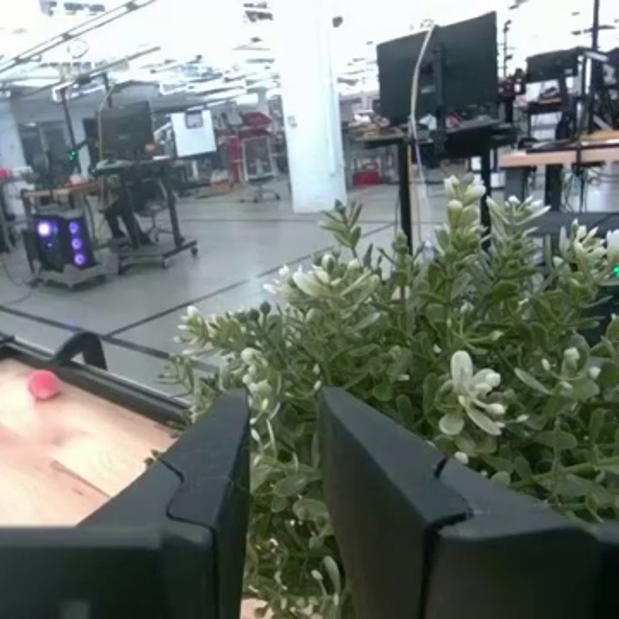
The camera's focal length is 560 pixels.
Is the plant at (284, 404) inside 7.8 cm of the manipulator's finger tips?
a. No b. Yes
b
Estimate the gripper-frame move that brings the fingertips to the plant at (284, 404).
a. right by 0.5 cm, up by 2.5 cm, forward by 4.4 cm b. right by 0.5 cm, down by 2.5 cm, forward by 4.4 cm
b
